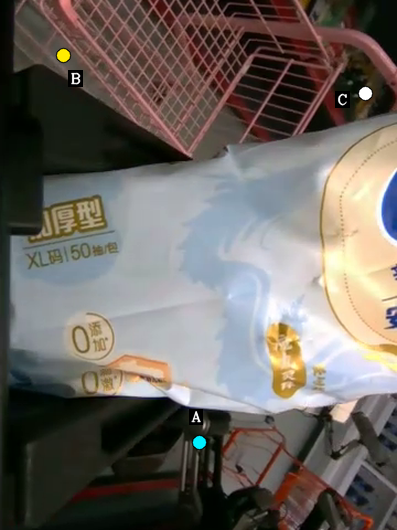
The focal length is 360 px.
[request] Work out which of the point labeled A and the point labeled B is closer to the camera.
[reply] The point labeled B.
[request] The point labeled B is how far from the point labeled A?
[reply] Roughly 1587 millimeters.
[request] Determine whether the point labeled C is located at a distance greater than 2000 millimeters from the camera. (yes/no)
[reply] No.
